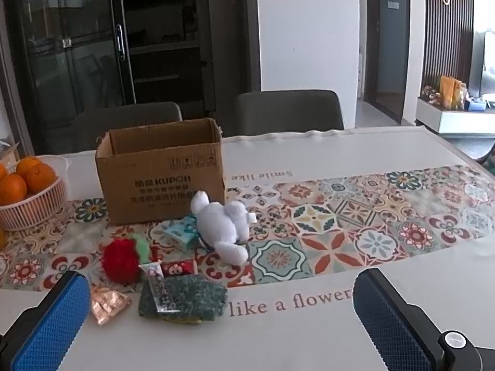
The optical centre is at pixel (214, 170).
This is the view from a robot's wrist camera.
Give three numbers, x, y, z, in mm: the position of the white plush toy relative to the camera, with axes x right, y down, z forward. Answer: (3, 72, 516)
